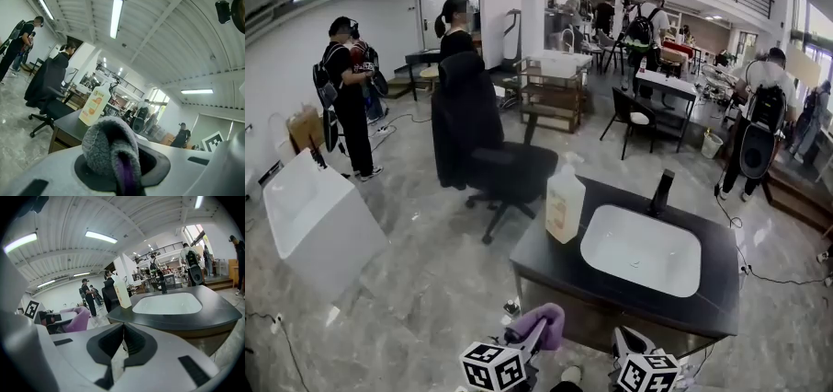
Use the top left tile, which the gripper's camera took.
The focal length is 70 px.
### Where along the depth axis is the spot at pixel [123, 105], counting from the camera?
Seen from the camera, the spot at pixel [123, 105] lies at a depth of 557.6 centimeters.

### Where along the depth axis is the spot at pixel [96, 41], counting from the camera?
Seen from the camera, the spot at pixel [96, 41] lies at a depth of 279.4 centimeters.

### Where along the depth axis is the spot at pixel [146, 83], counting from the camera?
Seen from the camera, the spot at pixel [146, 83] lies at a depth of 560.7 centimeters.

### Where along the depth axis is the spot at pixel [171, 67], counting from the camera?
Seen from the camera, the spot at pixel [171, 67] lies at a depth of 221.3 centimeters.

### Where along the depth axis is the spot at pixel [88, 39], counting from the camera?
Seen from the camera, the spot at pixel [88, 39] lies at a depth of 269.4 centimeters.

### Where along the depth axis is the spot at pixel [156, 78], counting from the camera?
Seen from the camera, the spot at pixel [156, 78] lies at a depth of 340.8 centimeters.

